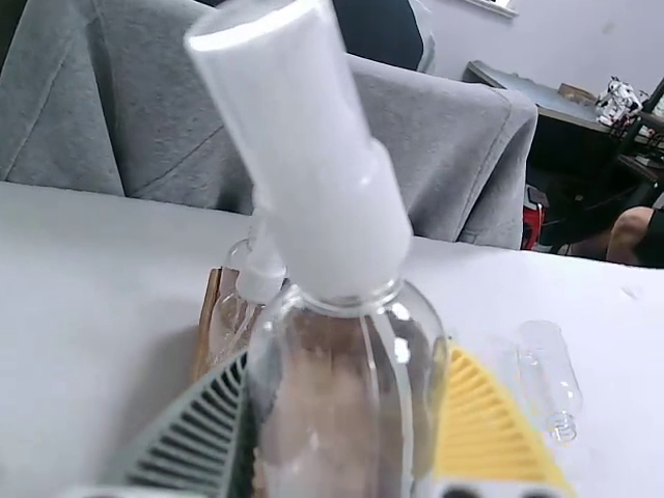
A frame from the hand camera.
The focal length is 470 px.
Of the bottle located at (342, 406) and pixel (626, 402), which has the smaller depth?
The bottle located at (342, 406).
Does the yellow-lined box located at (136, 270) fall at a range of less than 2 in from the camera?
Not in frame.
